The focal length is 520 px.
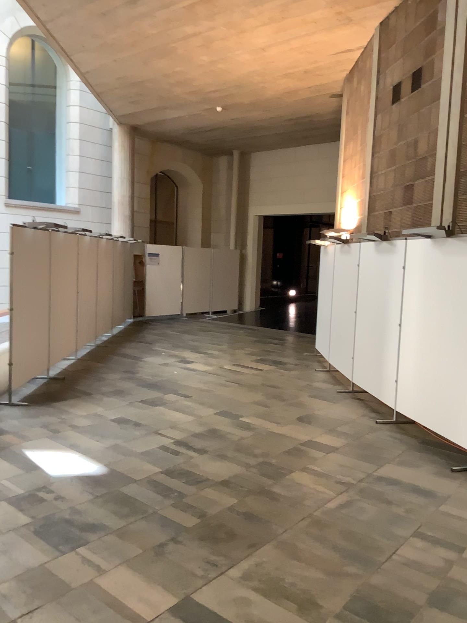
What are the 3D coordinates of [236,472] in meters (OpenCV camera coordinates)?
(0.03, 1.30, 4.05)

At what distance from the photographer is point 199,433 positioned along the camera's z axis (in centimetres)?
485

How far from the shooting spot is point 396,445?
4.78 meters

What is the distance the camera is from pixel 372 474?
411cm

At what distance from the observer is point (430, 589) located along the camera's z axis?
271 cm

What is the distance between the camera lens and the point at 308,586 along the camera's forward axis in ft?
8.87

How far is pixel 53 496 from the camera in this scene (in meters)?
3.54

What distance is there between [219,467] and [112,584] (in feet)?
5.12

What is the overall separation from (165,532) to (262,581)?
70cm

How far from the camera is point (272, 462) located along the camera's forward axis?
427 centimetres

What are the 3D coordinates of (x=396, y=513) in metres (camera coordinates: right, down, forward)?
(1.10, 1.40, 3.50)

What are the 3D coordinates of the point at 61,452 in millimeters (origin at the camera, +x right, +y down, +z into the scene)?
(-1409, 1214, 4277)

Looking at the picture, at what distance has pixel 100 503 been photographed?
3469mm

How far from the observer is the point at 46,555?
2.87 m
